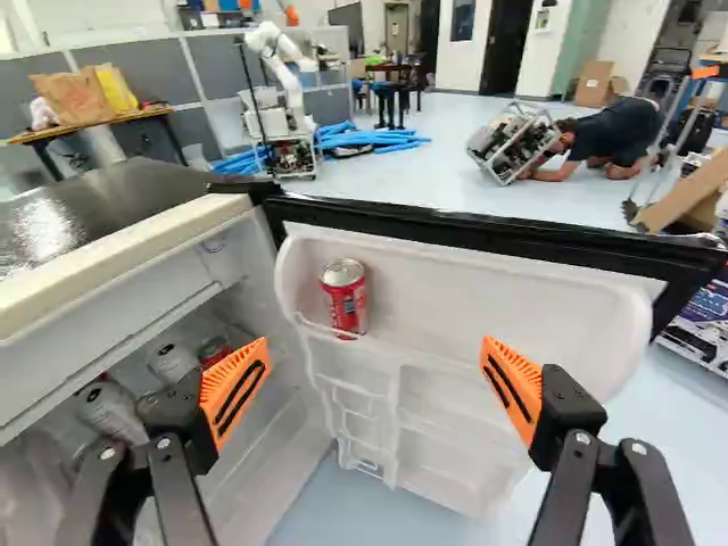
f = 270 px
Q1. Give an estimate of the distance between the open fridge door at 455,296 and the spot at pixel 579,345. I need it in centimeters. Roughly is fine. Answer in a sentence.
A1. Going straight from the open fridge door at 455,296 to the spot at pixel 579,345 covers 14 cm.

Q2. Give an estimate of the distance between the spot at pixel 552,16 and the spot at pixel 488,31. I need it in centimeters. Roughly is fine. Answer in a sentence.
A2. Going straight from the spot at pixel 552,16 to the spot at pixel 488,31 covers 132 cm.

Q3. Give an estimate of the distance between the spot at pixel 447,92 and the spot at pixel 552,524. I need it in centimeters. Roughly is fine. Answer in a sentence.
A3. Going straight from the spot at pixel 447,92 to the spot at pixel 552,524 covers 849 cm.

Q4. Give an estimate of the distance between the spot at pixel 372,493 and the spot at pixel 470,349. I need it in centimeters. Roughly is fine. Answer in a sentence.
A4. Going straight from the spot at pixel 372,493 to the spot at pixel 470,349 covers 62 cm.

Q5. From the camera's point of view, is the open fridge door at 455,296 more than 50 cm away? Answer yes or no.
A5. no

Q6. nearer the camera? the spot at pixel 470,349 or the spot at pixel 372,493
Answer in a sentence.
A6. Between the spot at pixel 470,349 and the spot at pixel 372,493, the one more in the foreground is the spot at pixel 470,349.

Q7. Camera distance of the spot at pixel 552,524? I need it in centimeters. Roughly is fine. Answer in a sentence.
A7. In camera coordinates, the spot at pixel 552,524 has a depth of 8 cm.

